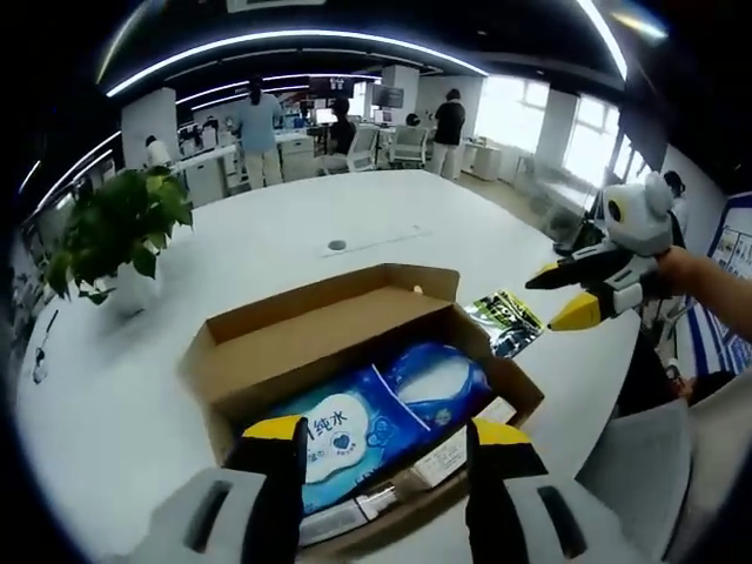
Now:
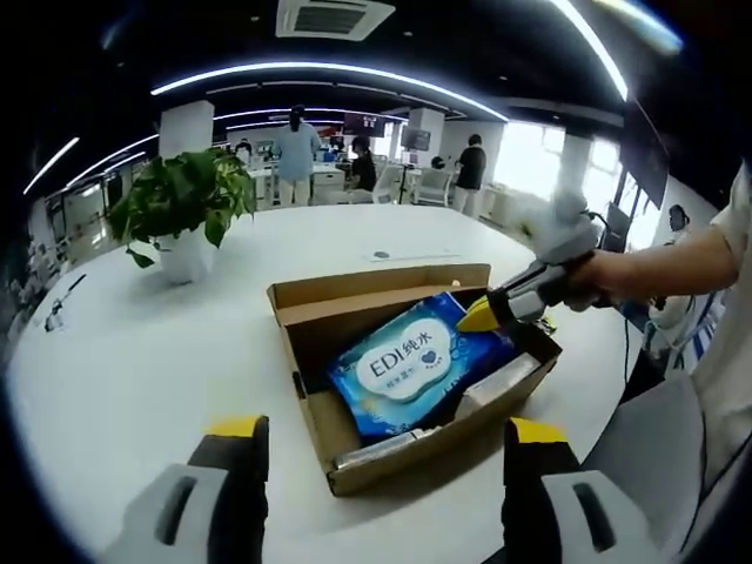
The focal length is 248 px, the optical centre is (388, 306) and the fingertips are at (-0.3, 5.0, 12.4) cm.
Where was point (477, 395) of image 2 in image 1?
[424, 473]
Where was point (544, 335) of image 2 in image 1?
[522, 378]
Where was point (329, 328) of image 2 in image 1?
[252, 394]
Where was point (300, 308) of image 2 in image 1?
[236, 344]
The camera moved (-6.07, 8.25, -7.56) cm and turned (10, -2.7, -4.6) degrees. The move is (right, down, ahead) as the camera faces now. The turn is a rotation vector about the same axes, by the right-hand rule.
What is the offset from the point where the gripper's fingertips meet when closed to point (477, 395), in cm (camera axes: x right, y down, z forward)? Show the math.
Same point in image 1: (424, 473)
Lens distortion: too large to triangulate
Estimated depth: about 21.8 cm
Right of the camera: about 8.7 cm
Down from the camera: about 8.6 cm
From the fingertips = (right, down, depth) - fingertips = (8.7, 8.6, 21.8) - (-0.3, 5.0, 12.4) = (9.0, 3.6, 9.4) cm
If I closed now, would that point be between the fingertips? no
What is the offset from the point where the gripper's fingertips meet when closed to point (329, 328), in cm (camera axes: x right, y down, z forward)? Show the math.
Same point in image 1: (252, 394)
Lens distortion: too large to triangulate
Estimated depth: about 26.0 cm
Right of the camera = (x - centre x) * depth / focal length = (329 - 388) * 26.0 / 248 = -6.2 cm
Down from the camera = (y - centre y) * depth / focal length = (328 - 306) * 26.0 / 248 = 2.3 cm
From the fingertips = (right, down, depth) - fingertips = (-6.2, 2.3, 26.0) - (-0.3, 5.0, 12.4) = (-5.9, -2.7, 13.6) cm
If I closed now, would that point be between the fingertips? no
